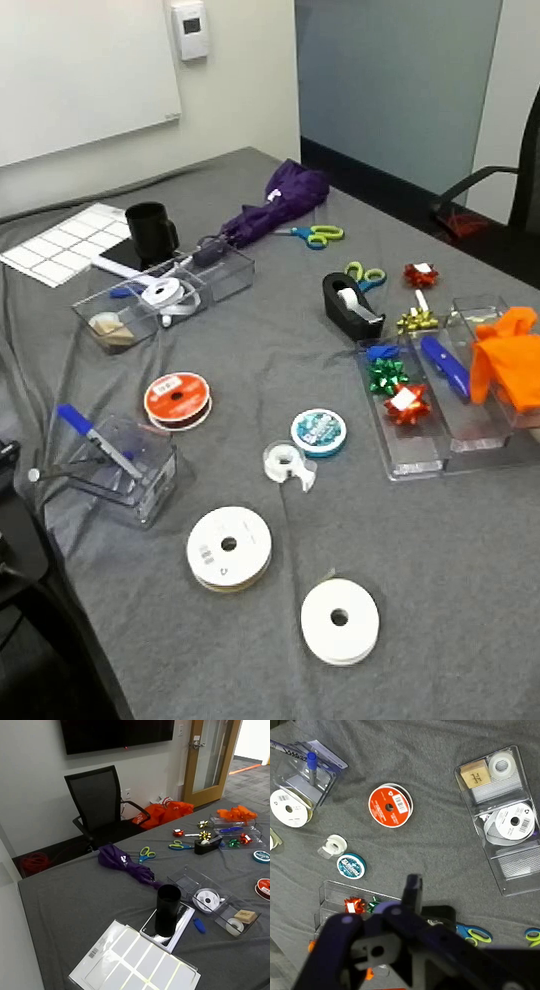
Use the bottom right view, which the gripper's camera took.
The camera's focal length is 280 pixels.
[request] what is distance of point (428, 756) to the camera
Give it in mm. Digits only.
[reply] 595
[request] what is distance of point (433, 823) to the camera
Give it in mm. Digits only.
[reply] 675
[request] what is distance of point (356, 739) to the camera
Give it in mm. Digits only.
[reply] 623
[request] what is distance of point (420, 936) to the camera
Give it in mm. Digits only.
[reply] 92
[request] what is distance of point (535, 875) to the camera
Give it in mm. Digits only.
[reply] 655
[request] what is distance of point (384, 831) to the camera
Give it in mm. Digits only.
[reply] 725
